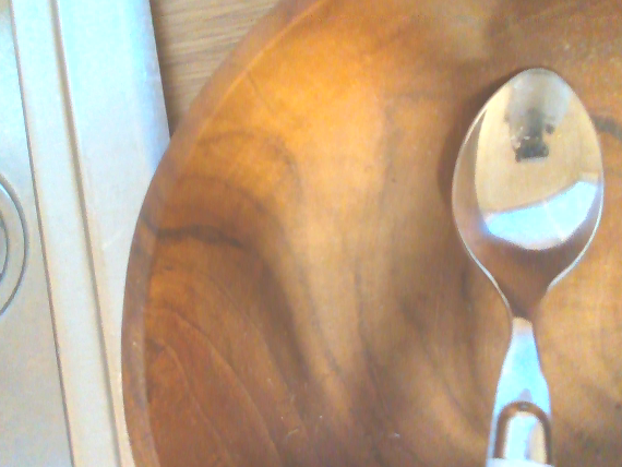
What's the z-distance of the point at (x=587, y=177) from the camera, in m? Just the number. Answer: 0.163
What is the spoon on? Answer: The spoon is on a round wooden dish.
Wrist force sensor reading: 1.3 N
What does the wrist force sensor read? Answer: 1.3 N
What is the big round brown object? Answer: A wooden bowl or plate
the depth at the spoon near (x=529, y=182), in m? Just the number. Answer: 0.164
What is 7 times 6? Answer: Seven times six is 42.
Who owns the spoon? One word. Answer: Unknown
